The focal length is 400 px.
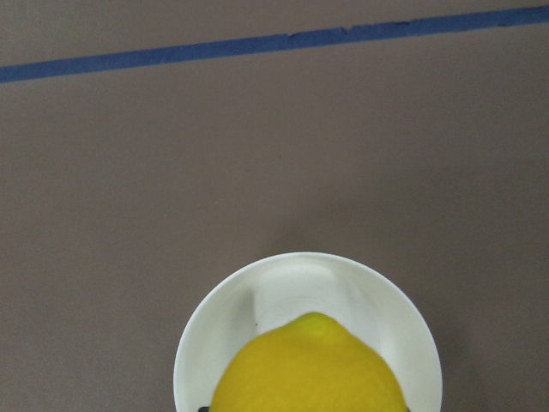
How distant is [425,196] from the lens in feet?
0.72

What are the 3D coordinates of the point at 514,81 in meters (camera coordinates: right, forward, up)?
(0.131, 0.217, 0.069)

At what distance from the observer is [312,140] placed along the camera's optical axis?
0.22 metres

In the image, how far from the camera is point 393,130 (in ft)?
0.72

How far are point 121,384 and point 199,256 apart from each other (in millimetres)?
86

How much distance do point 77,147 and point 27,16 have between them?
0.08m

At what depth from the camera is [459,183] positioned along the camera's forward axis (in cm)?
21.8

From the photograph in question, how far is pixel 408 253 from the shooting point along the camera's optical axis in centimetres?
21.9

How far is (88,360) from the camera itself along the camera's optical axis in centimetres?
22.8

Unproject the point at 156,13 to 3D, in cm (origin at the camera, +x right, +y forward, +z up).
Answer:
(-6.8, 22.8, 11.2)

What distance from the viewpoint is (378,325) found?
0.21m

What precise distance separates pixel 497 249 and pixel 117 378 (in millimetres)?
224

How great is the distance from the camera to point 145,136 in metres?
0.23

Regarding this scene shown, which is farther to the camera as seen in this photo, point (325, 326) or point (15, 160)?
point (15, 160)

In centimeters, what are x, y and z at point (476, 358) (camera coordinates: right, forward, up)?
(11.0, 21.6, -8.2)

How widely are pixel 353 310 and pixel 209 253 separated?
3.34 inches

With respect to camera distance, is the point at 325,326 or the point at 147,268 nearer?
the point at 325,326

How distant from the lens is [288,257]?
0.20m

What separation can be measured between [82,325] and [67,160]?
9.5 cm

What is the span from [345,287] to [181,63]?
0.15 metres
